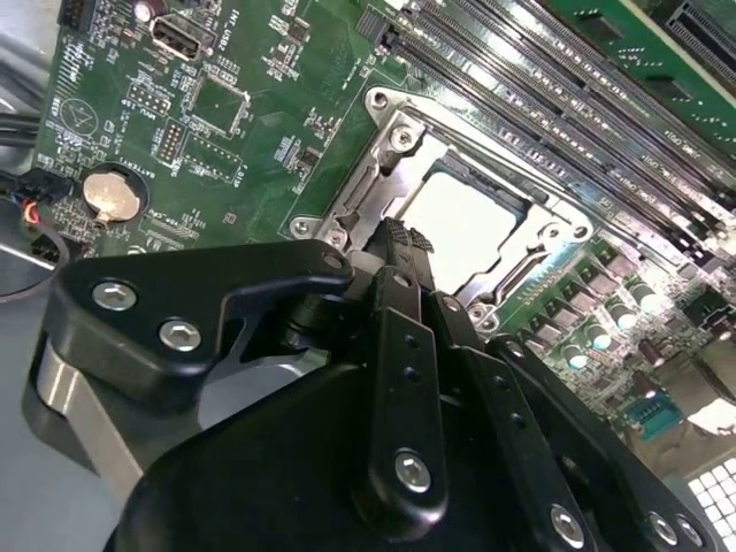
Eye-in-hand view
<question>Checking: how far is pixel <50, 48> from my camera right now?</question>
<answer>156 millimetres</answer>
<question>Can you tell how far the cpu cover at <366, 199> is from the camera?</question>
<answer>165 millimetres</answer>
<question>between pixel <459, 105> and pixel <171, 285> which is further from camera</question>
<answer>Pixel <459, 105></answer>
